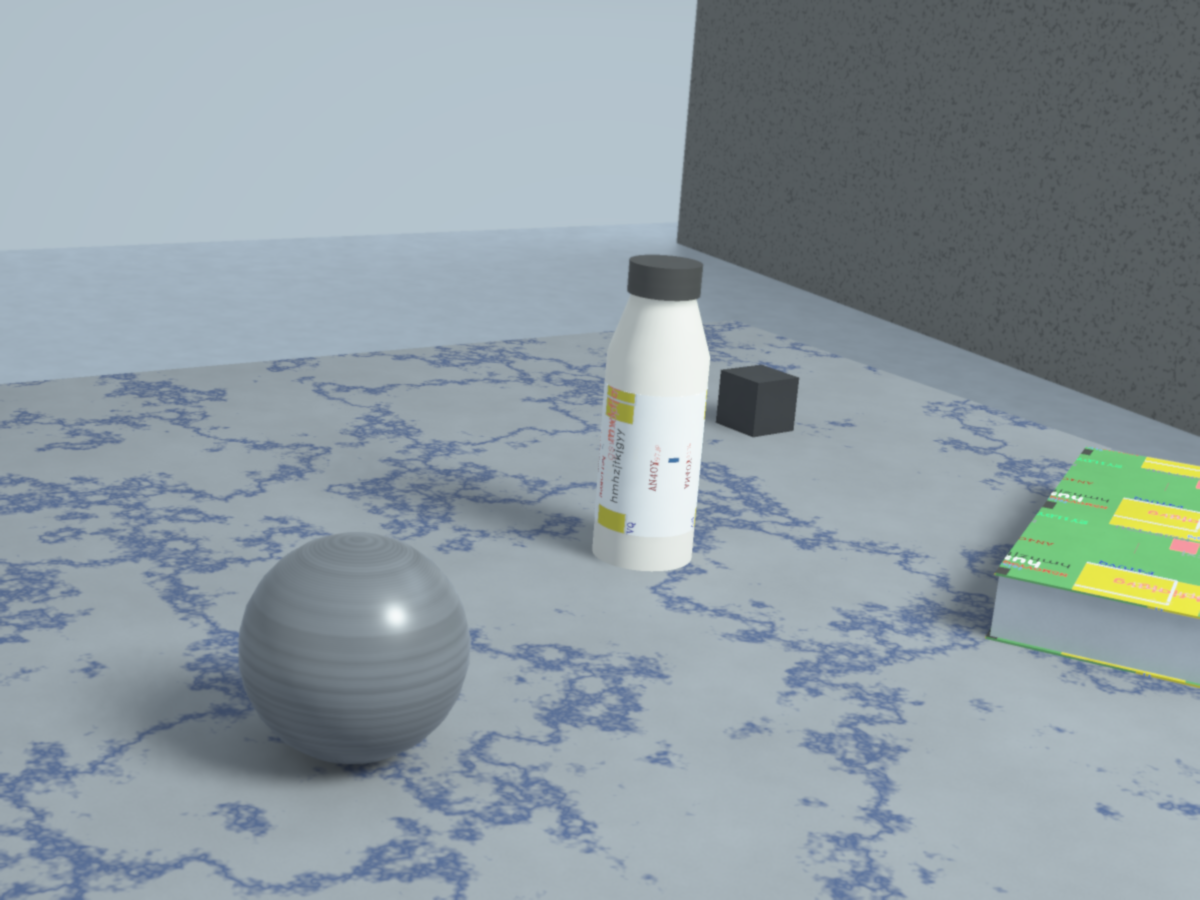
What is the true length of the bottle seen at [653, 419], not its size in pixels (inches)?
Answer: About 5.1 in
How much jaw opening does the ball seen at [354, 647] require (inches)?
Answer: About 2.7 in
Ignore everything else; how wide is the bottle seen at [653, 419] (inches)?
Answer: About 1.6 in
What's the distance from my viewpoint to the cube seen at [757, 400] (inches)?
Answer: About 34.7 in
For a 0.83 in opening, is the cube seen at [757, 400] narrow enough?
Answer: No
